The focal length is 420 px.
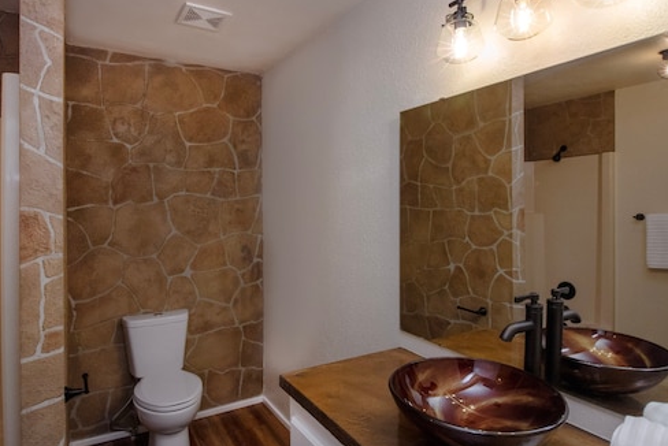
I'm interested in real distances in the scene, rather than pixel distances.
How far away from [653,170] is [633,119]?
14cm

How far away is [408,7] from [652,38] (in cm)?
101

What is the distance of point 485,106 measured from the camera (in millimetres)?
1478

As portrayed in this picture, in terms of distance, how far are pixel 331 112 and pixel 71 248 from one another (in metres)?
1.86

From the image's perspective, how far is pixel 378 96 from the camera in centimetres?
200

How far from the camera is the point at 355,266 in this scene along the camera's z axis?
2.21 m

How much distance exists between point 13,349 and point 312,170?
5.49 ft

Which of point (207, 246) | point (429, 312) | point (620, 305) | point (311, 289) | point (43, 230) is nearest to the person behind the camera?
point (620, 305)

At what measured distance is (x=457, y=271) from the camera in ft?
5.32

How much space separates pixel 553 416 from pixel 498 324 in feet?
1.53

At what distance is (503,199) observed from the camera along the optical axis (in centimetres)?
144

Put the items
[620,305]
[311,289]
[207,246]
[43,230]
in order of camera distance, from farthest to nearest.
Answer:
1. [207,246]
2. [311,289]
3. [43,230]
4. [620,305]

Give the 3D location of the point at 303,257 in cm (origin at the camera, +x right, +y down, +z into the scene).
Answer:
(-20, 23, 272)

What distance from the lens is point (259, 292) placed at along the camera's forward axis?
3325mm

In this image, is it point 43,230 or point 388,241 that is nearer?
point 43,230

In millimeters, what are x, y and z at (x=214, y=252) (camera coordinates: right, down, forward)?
(-898, 221, 3128)

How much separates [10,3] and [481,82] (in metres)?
2.55

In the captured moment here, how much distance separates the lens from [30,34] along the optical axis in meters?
1.41

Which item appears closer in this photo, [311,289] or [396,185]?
[396,185]

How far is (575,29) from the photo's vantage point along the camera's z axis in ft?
3.96

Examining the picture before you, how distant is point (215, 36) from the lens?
8.31 ft

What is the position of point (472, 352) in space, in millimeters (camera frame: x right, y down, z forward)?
(496, 462, 1509)

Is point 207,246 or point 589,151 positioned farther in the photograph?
point 207,246
